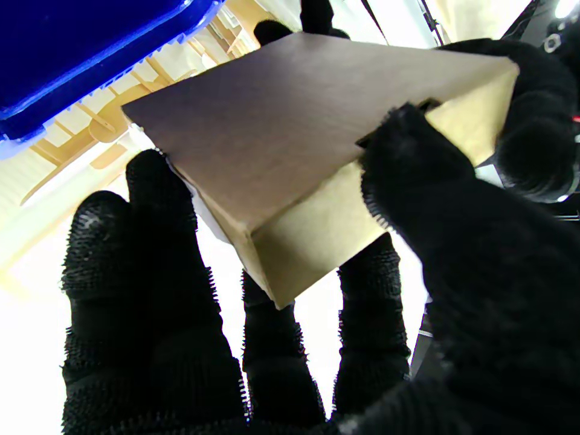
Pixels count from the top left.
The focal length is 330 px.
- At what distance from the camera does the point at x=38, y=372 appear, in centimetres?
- 42 centimetres
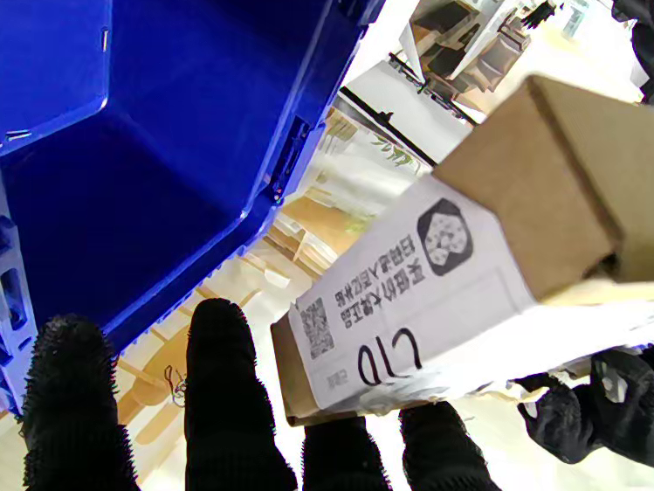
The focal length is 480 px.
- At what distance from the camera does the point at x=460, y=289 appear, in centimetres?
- 7 centimetres
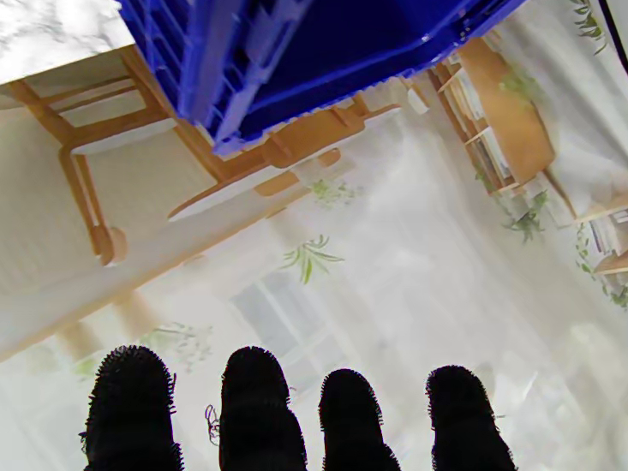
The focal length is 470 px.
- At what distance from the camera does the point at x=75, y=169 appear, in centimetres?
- 60 centimetres
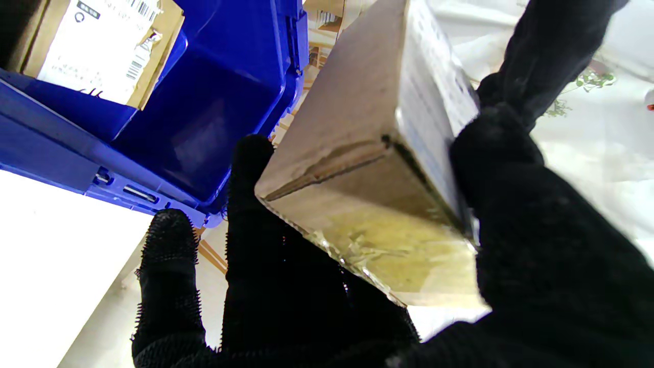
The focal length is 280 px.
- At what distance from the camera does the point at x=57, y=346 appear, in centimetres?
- 37 centimetres
